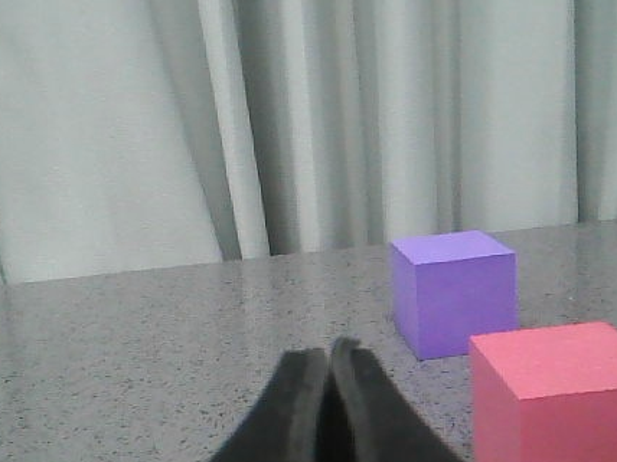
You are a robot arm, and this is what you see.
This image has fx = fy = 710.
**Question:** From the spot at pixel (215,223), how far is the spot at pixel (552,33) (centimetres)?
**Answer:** about 35.9 cm

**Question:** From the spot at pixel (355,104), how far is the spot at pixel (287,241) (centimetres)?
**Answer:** about 15.1 cm

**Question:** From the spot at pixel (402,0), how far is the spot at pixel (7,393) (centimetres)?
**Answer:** about 45.0 cm

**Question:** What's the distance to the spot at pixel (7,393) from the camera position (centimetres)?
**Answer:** about 42.9 cm

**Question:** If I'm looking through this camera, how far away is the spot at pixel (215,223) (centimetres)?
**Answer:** about 68.4 cm

